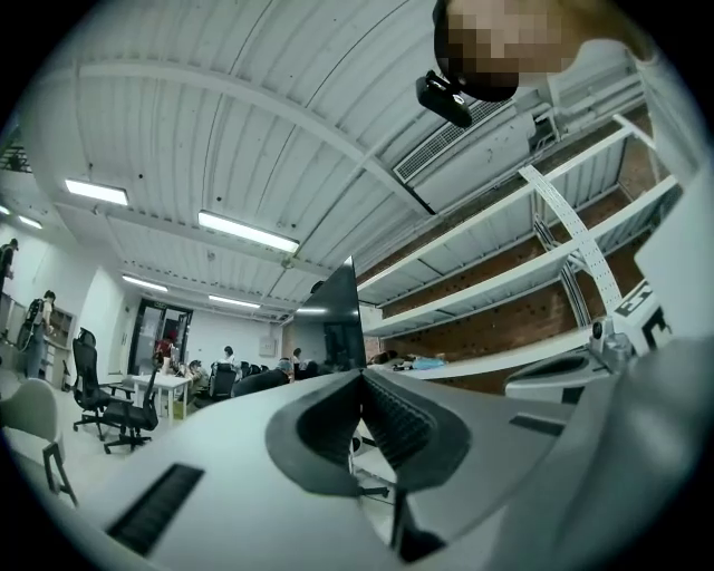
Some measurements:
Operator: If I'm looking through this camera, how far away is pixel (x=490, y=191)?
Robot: 1.35 meters
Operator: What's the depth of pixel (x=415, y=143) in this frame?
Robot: 1.31 meters
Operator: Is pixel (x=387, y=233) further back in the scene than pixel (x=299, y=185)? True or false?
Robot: true
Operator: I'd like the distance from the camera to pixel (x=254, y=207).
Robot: 1.82 meters
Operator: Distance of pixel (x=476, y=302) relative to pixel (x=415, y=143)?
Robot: 1.59 meters
